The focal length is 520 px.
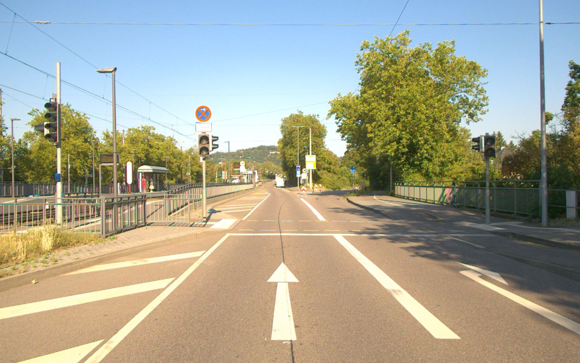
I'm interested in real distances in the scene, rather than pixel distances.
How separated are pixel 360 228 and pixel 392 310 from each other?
437 inches

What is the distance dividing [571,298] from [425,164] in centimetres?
3884

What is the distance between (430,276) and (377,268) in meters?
1.12

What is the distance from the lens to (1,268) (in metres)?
7.97

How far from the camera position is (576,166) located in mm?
17897

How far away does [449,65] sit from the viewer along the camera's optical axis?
139ft

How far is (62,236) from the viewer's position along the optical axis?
11.2m

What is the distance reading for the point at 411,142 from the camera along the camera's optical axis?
150 feet

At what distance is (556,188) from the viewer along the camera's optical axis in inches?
706

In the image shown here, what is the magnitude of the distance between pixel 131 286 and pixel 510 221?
1524 cm

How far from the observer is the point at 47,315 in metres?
5.98

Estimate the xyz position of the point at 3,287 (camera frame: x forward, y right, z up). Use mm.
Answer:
(7156, -3928, -1380)

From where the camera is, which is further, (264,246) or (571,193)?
(571,193)

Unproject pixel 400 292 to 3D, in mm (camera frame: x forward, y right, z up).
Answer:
(7229, 1549, -1485)

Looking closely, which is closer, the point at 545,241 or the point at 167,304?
the point at 167,304

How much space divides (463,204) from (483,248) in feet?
50.1

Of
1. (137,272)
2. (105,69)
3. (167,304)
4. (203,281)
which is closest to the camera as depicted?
(167,304)

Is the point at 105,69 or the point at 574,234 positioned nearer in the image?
the point at 574,234

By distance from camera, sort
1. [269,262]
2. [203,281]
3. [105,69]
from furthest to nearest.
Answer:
[105,69], [269,262], [203,281]

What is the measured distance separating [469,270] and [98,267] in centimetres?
662

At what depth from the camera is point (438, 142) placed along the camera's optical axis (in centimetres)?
4458

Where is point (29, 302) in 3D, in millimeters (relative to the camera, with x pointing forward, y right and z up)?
(6550, -3264, -1441)

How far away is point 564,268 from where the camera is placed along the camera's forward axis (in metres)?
8.97
